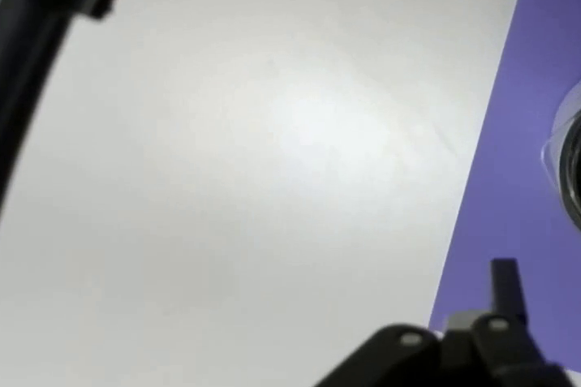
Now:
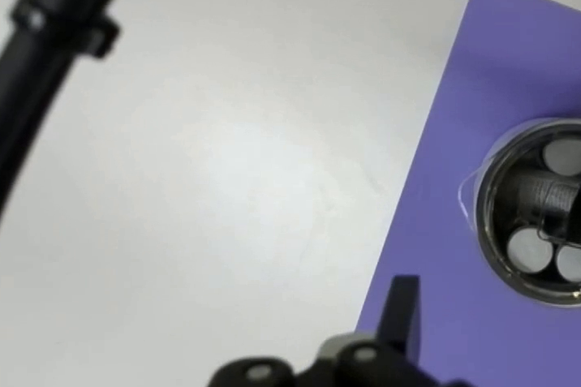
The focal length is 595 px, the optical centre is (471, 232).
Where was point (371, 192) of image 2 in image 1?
[445, 151]
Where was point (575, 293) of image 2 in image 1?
out of view
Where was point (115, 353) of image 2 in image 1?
[218, 315]
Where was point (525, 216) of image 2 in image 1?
out of view
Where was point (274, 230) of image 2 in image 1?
[354, 194]
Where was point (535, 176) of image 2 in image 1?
out of view
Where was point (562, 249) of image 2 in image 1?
out of view
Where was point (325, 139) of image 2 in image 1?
[397, 101]
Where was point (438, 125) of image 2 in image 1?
[509, 78]
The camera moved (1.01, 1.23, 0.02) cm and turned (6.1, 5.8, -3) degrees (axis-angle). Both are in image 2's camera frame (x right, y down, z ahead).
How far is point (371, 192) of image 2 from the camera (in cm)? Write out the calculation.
Match in image 1: (445, 151)
Lens distortion: small
Without the rotation = (445, 151) rotated by (-6.1, -5.8, 3) degrees = (387, 212)
Disparity in y = 212 - 192 = 20 px
Pixels from centre = 212 - 232 = -20 px
Depth = (focal length × move down - pixels from centre × move ahead) / disparity = (595 × 1.23 - (-20) × 0.02) / 20 = (731.85 - (-0.4)) / 20 = 732.25 / 20 = 36.6 cm
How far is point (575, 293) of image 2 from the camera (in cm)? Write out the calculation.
Match in image 1: out of view, so can't triangulate
Estimated depth ≈ 28.0 cm
